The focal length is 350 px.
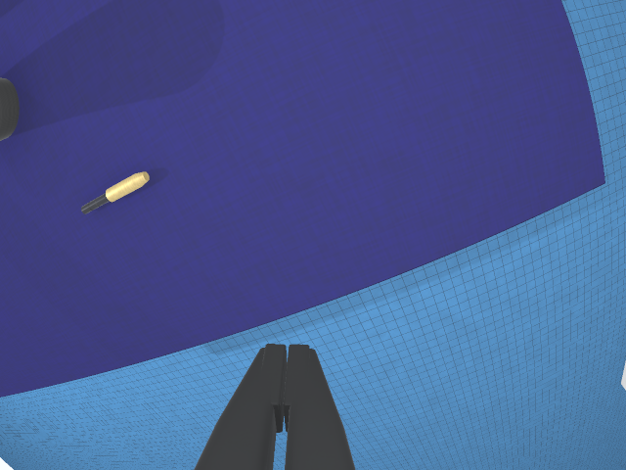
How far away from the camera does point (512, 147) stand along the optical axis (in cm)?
19.2

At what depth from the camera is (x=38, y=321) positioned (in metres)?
0.276

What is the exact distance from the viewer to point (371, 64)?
0.590 ft

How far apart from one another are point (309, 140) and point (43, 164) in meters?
0.203

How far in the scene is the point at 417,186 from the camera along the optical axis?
207 millimetres

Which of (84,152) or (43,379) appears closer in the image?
(84,152)

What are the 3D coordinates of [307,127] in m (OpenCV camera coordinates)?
(-0.003, -0.061, 0.196)

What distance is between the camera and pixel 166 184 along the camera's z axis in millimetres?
214

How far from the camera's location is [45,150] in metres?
0.206

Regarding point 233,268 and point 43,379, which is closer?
point 233,268

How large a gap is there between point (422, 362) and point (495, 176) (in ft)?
3.885

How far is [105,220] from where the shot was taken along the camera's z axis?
0.227m

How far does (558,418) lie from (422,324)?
1.181 m

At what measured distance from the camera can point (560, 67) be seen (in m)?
0.168

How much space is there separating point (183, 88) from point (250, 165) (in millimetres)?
64

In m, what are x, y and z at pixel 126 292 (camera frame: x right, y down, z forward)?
(-0.147, 0.045, 0.250)
